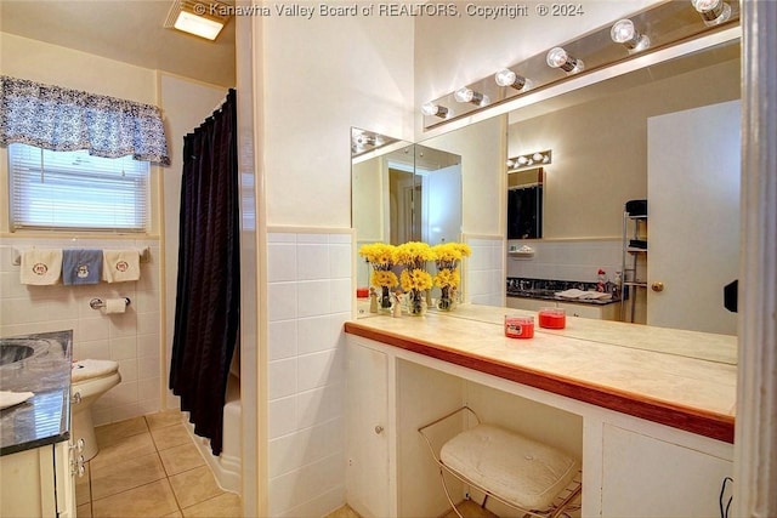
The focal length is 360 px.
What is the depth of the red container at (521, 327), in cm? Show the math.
Opposite edges: (504, 326), (535, 326)
Real size ≈ 10.9 cm
Apparent size = 535 − 504 = 31 px
Depth = focal length × real size ÷ apparent size = 360 × 10.9 ÷ 31 = 126.6 cm
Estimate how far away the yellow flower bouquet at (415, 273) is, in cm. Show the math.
Opposite edges: (414, 241), (414, 314)
Real size ≈ 35.4 cm
Apparent size = 314 − 241 = 73 px
Depth = focal length × real size ÷ apparent size = 360 × 35.4 ÷ 73 = 174.6 cm
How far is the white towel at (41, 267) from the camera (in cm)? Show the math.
Opposite edges: (19, 267), (61, 267)
Real size ≈ 24.6 cm
Apparent size = 61 − 19 = 42 px
Depth = focal length × real size ÷ apparent size = 360 × 24.6 ÷ 42 = 210.9 cm
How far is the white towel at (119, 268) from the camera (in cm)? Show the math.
Opposite edges: (102, 267), (140, 267)
Real size ≈ 24.5 cm
Apparent size = 140 − 102 = 38 px
Depth = focal length × real size ÷ apparent size = 360 × 24.5 ÷ 38 = 232.1 cm
